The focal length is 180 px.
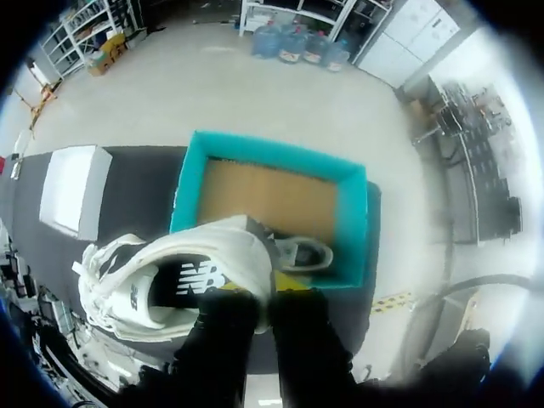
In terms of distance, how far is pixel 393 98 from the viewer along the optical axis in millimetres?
1799

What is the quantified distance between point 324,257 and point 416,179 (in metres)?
2.10

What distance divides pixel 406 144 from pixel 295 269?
91.62 inches

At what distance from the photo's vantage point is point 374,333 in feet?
3.98

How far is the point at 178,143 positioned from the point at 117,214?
41.52 inches

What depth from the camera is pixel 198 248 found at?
10.6 cm

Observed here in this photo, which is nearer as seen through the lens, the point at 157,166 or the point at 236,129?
the point at 157,166

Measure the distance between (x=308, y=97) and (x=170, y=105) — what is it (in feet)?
4.44

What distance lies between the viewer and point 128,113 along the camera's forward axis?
1258 millimetres

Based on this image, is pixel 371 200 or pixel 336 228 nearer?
pixel 336 228

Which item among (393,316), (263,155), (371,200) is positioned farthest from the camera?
(393,316)

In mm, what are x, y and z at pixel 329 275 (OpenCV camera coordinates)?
(172, 191, 445)

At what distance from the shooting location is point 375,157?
1.52 meters

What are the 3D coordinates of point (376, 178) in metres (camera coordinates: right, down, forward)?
(1.049, -0.260, 1.476)

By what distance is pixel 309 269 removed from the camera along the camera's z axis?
386 millimetres

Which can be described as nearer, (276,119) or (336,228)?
(336,228)

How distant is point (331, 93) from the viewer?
1.58m

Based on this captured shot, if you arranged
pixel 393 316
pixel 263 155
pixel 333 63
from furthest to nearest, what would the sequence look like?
1. pixel 333 63
2. pixel 393 316
3. pixel 263 155

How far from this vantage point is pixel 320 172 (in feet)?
1.52

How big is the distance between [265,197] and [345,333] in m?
0.53

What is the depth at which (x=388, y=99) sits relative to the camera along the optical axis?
1.76 metres

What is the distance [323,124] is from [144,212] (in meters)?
1.57

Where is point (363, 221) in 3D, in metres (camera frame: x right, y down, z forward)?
(0.221, 0.035, 0.367)
